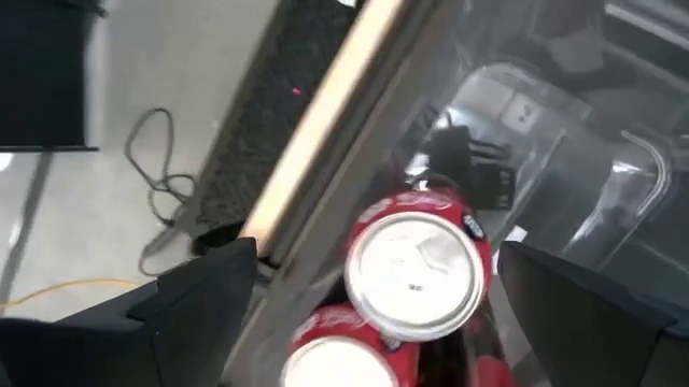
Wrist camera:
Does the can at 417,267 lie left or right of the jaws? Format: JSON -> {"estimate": "right"}
